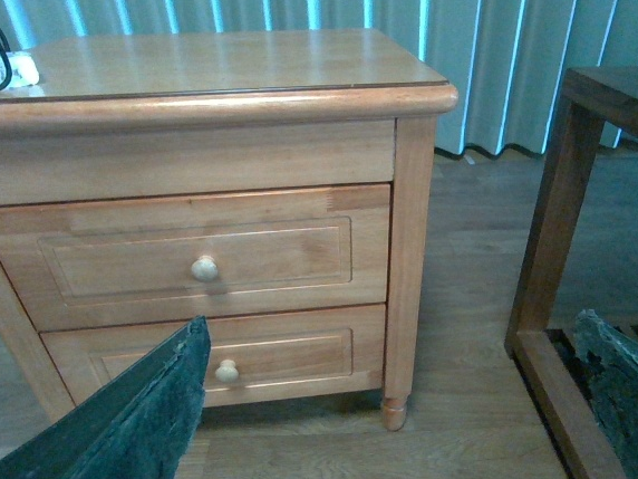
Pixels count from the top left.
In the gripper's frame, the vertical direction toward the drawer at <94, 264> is down.
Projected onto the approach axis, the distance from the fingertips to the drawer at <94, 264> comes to 27.1 centimeters.
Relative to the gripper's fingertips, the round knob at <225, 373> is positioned 14.8 centimeters to the left, 32.4 centimeters down and 27.4 centimeters forward.
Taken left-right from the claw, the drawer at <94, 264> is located 25.3 centimeters to the left.
